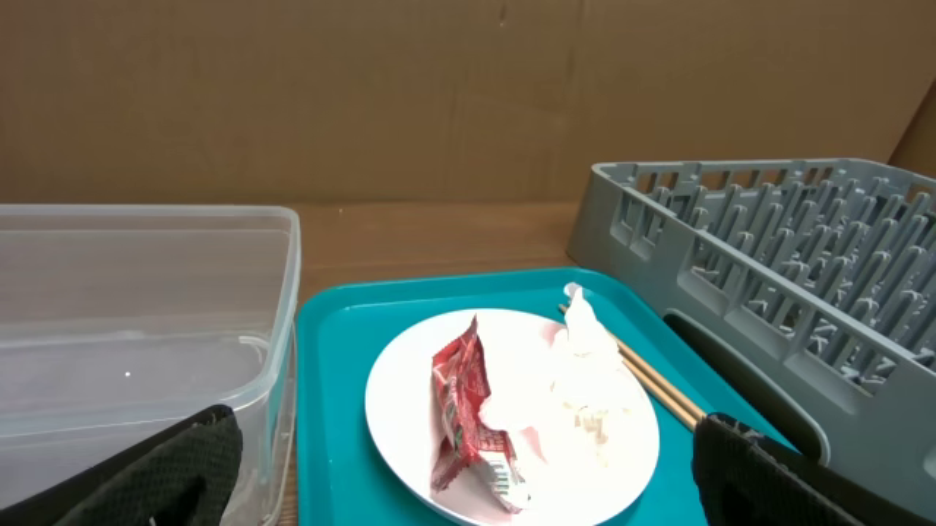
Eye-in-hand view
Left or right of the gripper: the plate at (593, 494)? Right.
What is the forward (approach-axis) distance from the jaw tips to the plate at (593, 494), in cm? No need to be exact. Roughly 11 cm.
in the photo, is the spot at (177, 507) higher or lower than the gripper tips Lower.
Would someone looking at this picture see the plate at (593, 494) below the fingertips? Yes.
